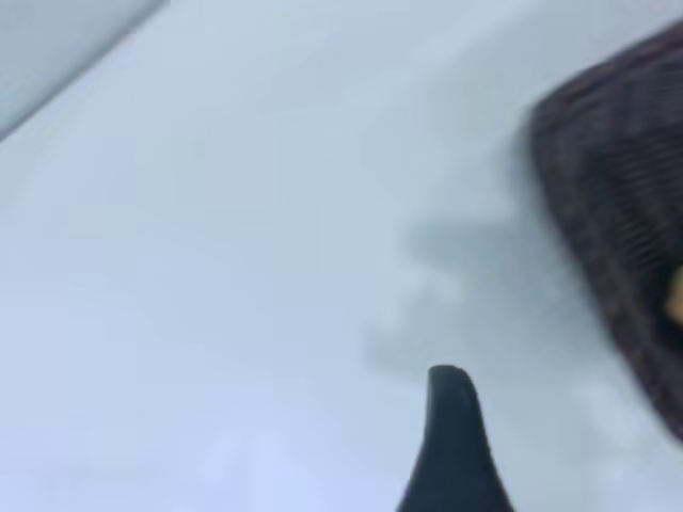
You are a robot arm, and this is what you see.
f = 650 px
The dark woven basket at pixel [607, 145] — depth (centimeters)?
41.0 cm
